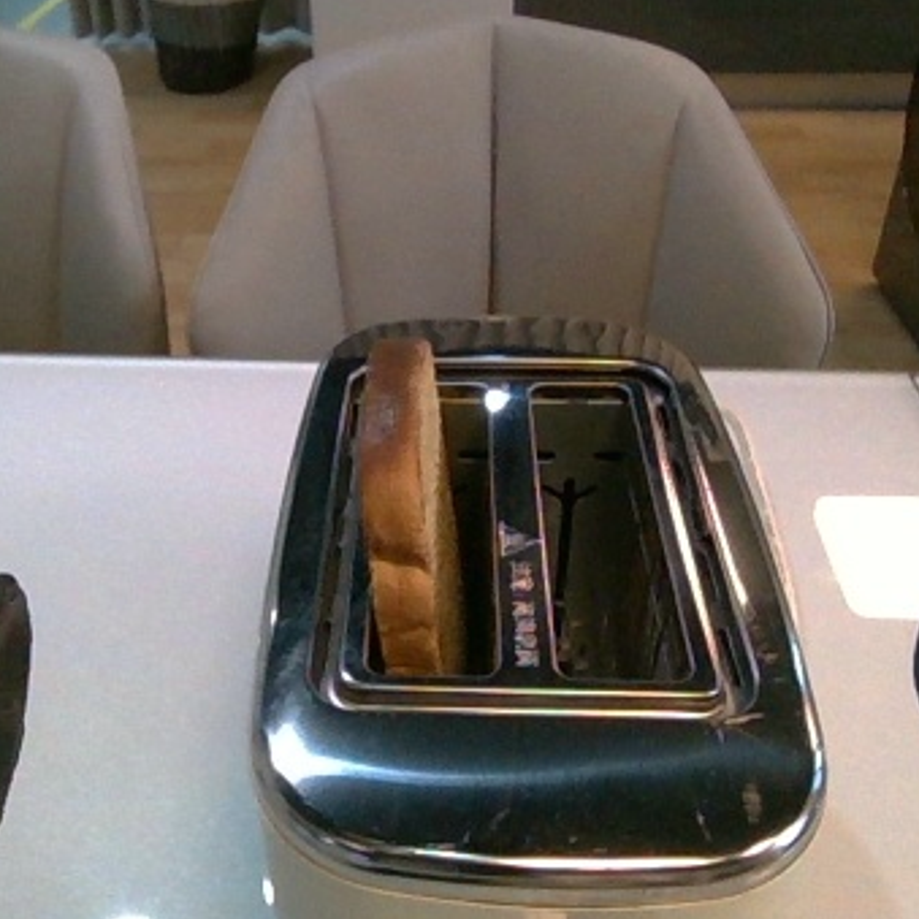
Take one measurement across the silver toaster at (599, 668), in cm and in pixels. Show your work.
True size ≈ 15.0 cm
Endpoints: (261, 668), (803, 668)
Size in the image = 803 − 261 = 542 px
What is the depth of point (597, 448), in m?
0.427
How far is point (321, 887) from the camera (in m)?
0.266
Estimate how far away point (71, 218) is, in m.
0.928
